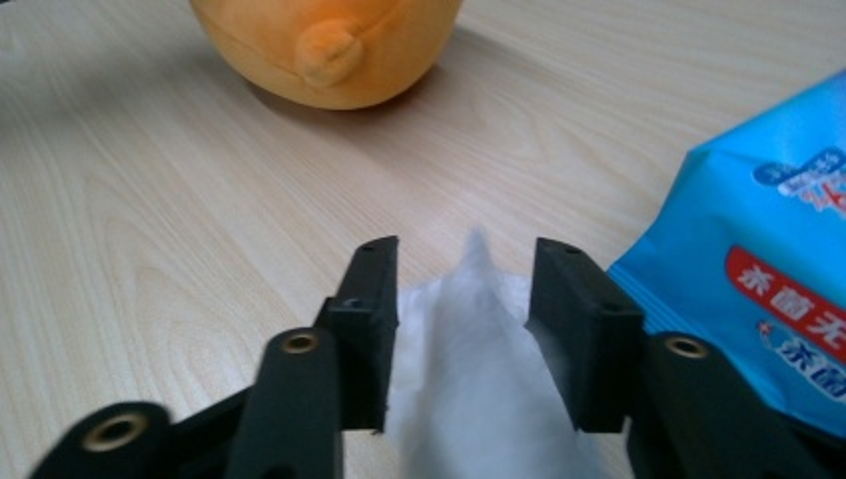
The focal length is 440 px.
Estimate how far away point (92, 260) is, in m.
0.191
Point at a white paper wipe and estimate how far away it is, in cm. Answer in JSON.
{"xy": [461, 342], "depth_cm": 12.4}
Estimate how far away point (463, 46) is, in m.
0.266
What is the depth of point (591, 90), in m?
0.226
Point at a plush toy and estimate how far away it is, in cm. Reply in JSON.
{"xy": [334, 54], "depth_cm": 17.9}
